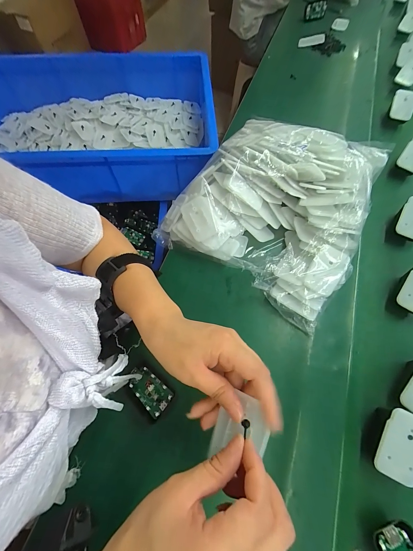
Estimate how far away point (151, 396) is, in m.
0.275
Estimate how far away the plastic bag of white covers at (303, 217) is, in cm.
37.9
